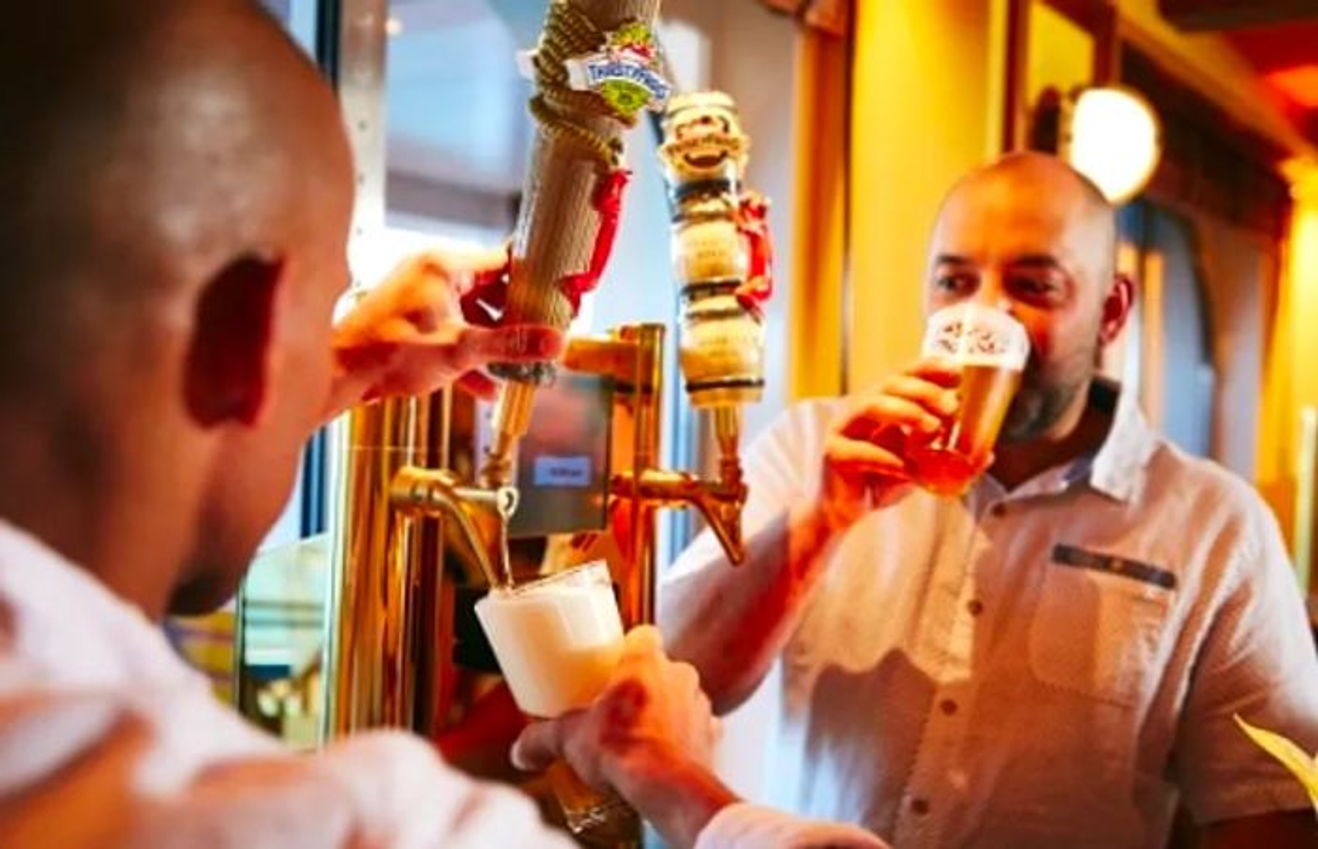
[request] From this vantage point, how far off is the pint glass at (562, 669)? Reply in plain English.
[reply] The depth of the pint glass at (562, 669) is 1.264 metres.
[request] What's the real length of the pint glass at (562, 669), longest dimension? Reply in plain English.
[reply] The real-world length of the pint glass at (562, 669) comes to approximately 0.145 metres.
